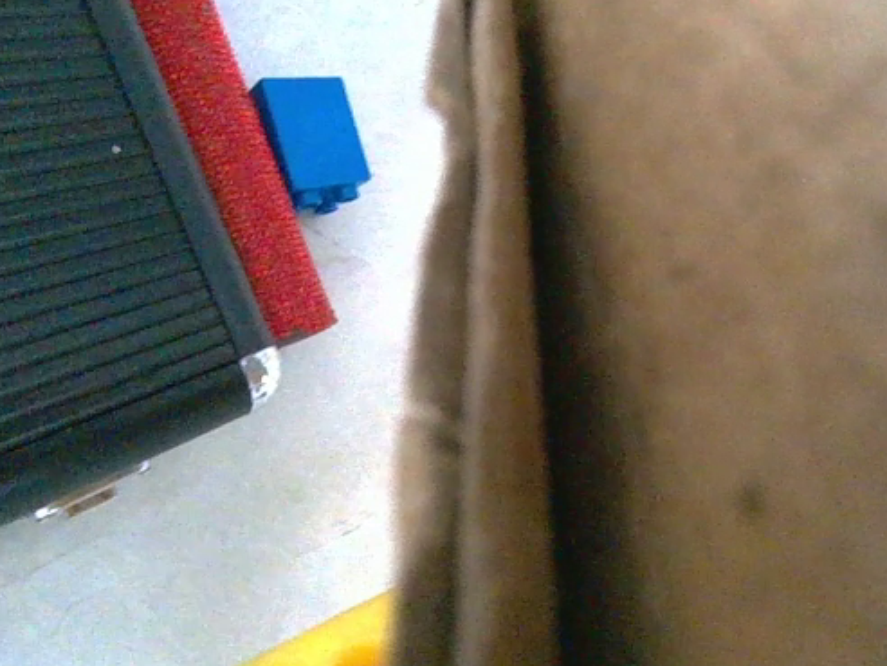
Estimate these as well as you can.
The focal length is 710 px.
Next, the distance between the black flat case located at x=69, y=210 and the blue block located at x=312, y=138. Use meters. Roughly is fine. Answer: My estimate is 0.10 m.
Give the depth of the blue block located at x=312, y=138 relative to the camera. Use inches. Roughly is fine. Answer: I'd estimate 10 in.
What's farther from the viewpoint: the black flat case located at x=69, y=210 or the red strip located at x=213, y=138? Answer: The red strip is farther.
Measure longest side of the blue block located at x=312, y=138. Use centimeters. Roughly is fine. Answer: 4 cm.
